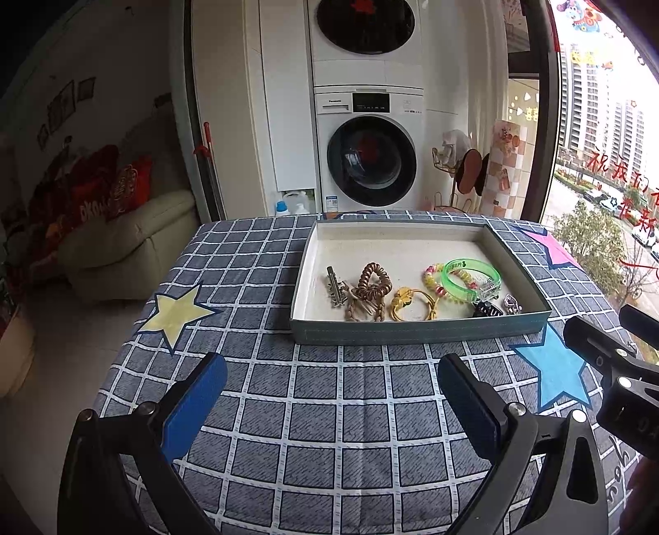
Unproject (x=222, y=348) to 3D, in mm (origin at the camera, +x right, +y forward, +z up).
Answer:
(-117, 246, -72)

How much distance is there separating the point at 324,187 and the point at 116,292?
129.2 centimetres

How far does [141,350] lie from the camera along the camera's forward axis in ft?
0.788

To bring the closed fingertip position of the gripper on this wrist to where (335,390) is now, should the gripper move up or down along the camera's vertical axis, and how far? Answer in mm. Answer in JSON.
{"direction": "down", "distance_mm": 60}

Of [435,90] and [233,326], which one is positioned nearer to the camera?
[233,326]

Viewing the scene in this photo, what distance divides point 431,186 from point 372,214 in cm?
112.5

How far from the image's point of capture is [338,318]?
0.270 meters

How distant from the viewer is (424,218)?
448mm

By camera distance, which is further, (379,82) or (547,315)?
(379,82)

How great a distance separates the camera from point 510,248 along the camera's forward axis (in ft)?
1.208

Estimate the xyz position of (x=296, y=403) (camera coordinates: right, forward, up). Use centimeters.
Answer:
(-3.0, 19.8, -10.4)

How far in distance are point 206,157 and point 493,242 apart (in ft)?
3.670

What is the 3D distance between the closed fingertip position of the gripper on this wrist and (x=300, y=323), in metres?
0.101

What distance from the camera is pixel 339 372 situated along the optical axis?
221mm

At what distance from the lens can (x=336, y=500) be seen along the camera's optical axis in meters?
0.131

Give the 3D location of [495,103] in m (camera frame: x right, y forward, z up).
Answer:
(0.829, 0.851, 0.901)

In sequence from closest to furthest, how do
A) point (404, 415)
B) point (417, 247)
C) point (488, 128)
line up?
point (404, 415)
point (417, 247)
point (488, 128)

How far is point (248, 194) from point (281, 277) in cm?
92.1

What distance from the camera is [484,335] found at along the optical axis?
0.227 metres

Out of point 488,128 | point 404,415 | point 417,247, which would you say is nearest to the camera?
point 404,415

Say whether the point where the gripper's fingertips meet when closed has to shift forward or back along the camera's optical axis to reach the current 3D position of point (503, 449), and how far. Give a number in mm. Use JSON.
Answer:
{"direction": "back", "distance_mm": 86}

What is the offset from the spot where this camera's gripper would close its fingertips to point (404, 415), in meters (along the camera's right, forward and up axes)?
(0.059, 0.052, -0.075)

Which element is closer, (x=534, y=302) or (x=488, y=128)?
(x=534, y=302)

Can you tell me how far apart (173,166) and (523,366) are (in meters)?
1.604

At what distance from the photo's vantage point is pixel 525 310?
0.252 metres

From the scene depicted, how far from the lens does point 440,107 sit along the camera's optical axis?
3.576ft

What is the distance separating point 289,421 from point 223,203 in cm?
113.1
